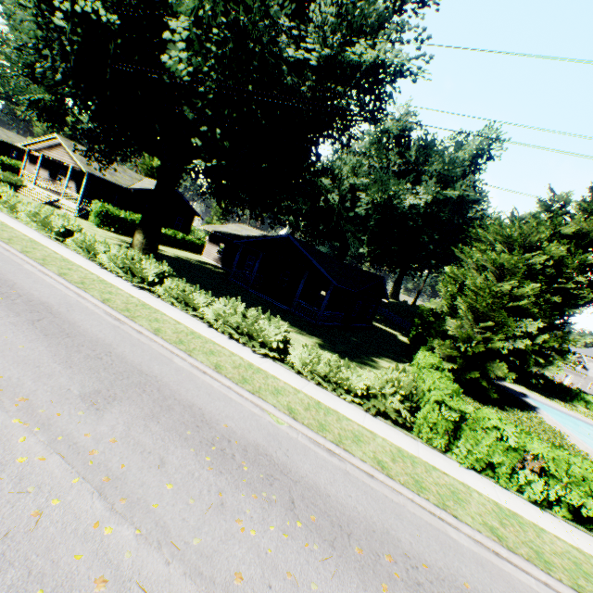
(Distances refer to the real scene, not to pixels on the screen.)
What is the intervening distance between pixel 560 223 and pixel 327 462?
1734 inches

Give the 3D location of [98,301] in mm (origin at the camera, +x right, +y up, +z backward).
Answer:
(-7073, -182, -10602)

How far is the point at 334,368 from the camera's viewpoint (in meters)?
11.4

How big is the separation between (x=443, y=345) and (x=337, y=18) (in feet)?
62.9

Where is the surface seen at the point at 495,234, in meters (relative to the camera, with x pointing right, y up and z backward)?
(13.17, 4.08, -19.64)

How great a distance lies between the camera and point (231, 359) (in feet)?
33.4

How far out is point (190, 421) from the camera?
21.2 feet

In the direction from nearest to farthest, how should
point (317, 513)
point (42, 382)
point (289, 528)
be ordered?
1. point (289, 528)
2. point (317, 513)
3. point (42, 382)

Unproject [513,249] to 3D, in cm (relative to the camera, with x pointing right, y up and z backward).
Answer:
(1375, 296, -1877)

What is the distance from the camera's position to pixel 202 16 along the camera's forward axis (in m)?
10.3

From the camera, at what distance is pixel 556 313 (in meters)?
34.1

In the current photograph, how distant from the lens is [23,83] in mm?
16594

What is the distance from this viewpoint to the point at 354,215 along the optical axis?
39.7m

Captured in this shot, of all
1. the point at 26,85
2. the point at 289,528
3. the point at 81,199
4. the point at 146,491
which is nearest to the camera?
the point at 146,491

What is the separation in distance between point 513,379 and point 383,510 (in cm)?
4593

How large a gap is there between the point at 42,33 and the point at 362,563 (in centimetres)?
2267

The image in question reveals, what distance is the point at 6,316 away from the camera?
7609 millimetres

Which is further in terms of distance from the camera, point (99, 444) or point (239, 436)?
point (239, 436)

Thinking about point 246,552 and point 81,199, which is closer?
point 246,552

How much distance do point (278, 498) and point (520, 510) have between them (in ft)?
23.8

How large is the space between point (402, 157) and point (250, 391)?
3688 cm

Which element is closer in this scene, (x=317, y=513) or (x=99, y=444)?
(x=99, y=444)

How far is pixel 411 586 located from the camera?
4.70 metres
